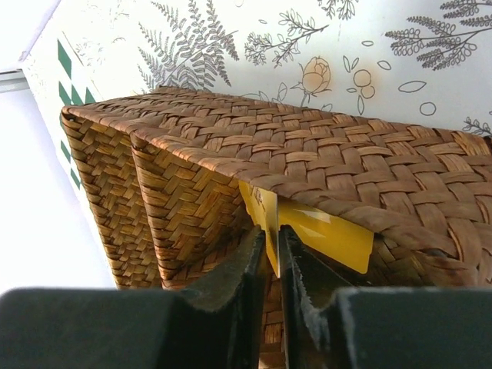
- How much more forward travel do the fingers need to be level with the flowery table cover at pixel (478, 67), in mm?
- About 26 millimeters along the axis.
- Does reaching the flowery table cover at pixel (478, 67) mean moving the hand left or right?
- Hmm, right.
